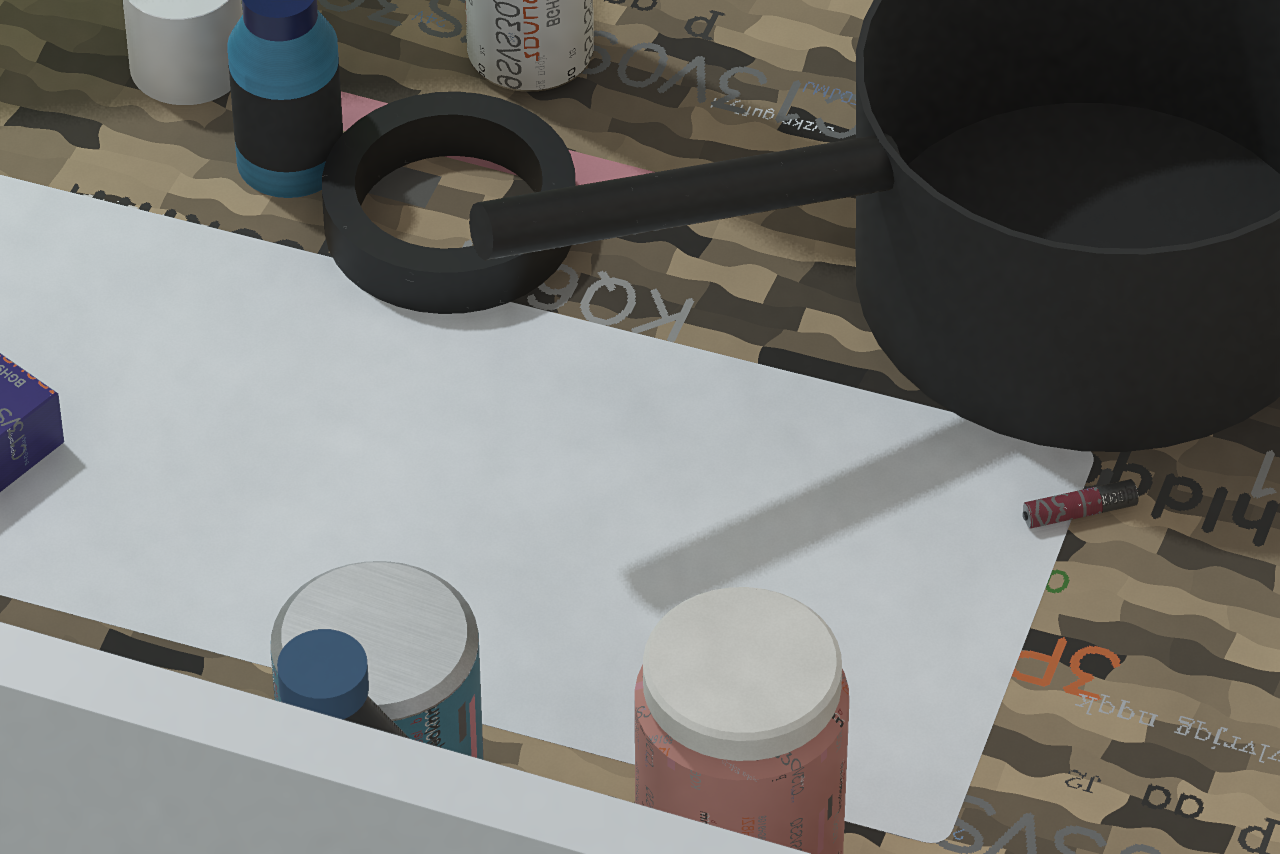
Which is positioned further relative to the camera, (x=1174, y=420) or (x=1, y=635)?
(x=1174, y=420)

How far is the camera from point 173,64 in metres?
2.245

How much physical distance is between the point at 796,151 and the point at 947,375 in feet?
0.394

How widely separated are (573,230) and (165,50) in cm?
28.2

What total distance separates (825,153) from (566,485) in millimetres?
168

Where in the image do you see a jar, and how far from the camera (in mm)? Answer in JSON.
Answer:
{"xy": [745, 719], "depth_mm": 1873}

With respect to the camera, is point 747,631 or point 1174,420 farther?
point 1174,420

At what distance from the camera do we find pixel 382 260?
2.169 metres

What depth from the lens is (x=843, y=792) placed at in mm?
1931

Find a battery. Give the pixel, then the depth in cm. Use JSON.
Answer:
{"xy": [1080, 503], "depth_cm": 210.2}

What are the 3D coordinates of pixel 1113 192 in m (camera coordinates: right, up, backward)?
(0.193, 0.096, -2.222)

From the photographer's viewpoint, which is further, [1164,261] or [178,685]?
[1164,261]

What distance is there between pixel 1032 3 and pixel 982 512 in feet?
0.757

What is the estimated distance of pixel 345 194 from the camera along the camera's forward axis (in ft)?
7.198

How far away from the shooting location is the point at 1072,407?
2114 mm

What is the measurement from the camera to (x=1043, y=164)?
2233 millimetres

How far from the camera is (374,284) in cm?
218.3

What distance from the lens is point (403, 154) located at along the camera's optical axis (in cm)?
223.4

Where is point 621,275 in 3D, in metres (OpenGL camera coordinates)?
(-0.007, 0.061, -2.197)
